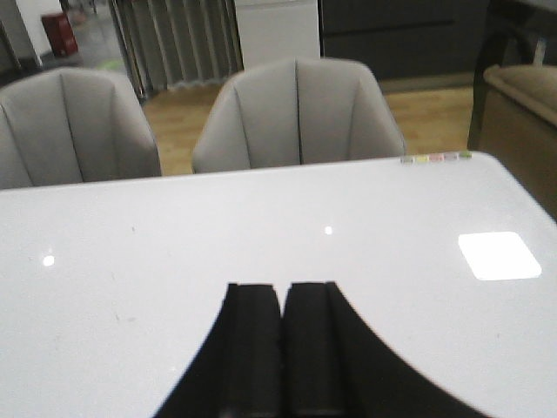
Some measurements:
Guess how far the point at (126, 340) is from the lens.

About 54.3 cm

Can you tell me which is farther away, the point at (278, 129) or the point at (218, 291)?

The point at (278, 129)

Estimate depth: the point at (81, 346).

About 54.2 cm

Which lies at the greater depth: the point at (52, 340) or the point at (345, 387)?

The point at (52, 340)

What's the z-distance of the point at (247, 401) from the camera?

About 7.9 cm

Work out how far the point at (126, 340) is from the point at (345, 387).

About 52.1 cm

how far the point at (278, 129) from the point at (218, 291)

About 52.5 cm

